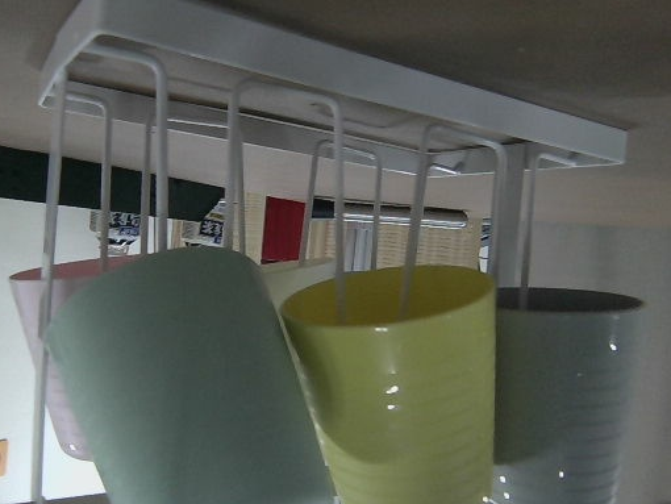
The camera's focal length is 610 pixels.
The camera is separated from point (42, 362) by 20.1 centimeters.
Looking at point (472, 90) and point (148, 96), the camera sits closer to point (472, 90).
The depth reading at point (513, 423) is 23.2 centimeters.
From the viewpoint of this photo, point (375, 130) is 32.3 centimeters away.
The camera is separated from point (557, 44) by 17.7 centimeters.
